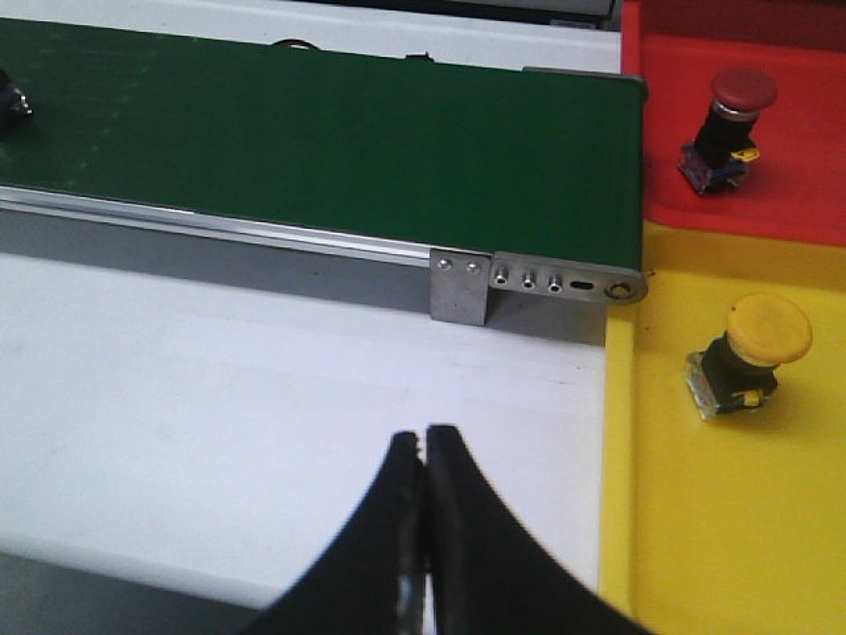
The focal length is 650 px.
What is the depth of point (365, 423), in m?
0.36
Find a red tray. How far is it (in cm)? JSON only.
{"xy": [677, 42], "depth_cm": 54.5}
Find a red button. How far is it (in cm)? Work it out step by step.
Location: (742, 89)
Endpoints: (713, 89), (776, 89)
Size in pixels = 776 − 713 = 63 px
Physical size ≈ 3.7 cm
Depth = focal length × physical size / size in pixels = 650 × 3.7 / 63 = 38.2 cm
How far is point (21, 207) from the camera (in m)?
0.38
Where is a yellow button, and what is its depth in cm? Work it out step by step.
Location: (768, 330)
Endpoints: (729, 335), (808, 322)
Size in pixels = √((808 − 729)² + (335 − 322)²) = 80 px
Physical size ≈ 3.7 cm
Depth = focal length × physical size / size in pixels = 650 × 3.7 / 80 = 30.1 cm
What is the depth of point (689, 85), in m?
0.52
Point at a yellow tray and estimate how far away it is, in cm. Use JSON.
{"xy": [723, 509], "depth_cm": 33.3}
